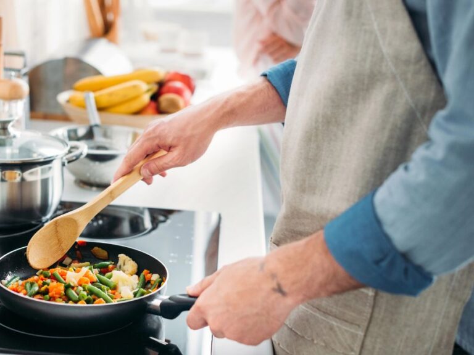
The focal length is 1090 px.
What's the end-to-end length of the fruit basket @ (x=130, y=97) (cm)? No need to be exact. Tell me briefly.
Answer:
That's around 31 centimetres.
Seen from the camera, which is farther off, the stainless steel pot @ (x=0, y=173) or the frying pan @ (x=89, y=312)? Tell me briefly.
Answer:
It would be the stainless steel pot.
